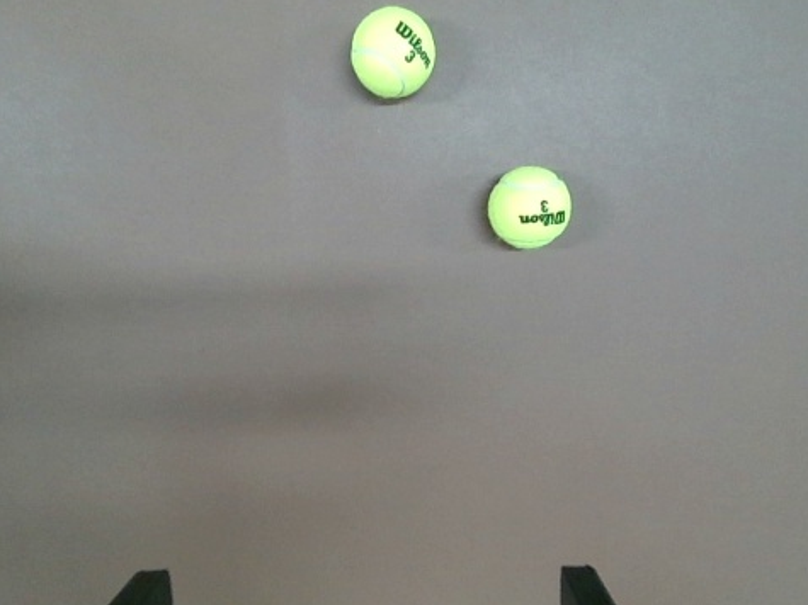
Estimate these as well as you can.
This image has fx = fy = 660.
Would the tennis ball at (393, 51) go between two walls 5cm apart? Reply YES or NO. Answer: NO
